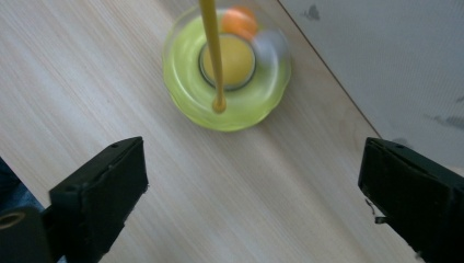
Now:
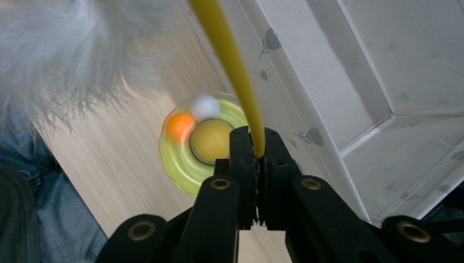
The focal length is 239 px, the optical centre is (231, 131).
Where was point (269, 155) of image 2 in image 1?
on the gripper
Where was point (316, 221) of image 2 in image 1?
on the gripper
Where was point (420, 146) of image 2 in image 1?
out of view
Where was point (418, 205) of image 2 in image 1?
out of view
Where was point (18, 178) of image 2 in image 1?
out of view
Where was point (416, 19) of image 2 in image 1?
out of view
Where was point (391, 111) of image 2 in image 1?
out of view
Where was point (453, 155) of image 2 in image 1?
out of view
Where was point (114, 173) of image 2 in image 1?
hidden
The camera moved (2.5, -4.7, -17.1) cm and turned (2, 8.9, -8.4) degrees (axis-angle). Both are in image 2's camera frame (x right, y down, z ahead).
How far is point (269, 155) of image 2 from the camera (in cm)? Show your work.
Match in image 1: it moves with the camera, so can't triangulate
Depth ≈ 8.8 cm
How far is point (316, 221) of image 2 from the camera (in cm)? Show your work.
Match in image 1: it moves with the camera, so can't triangulate
Depth ≈ 5.8 cm
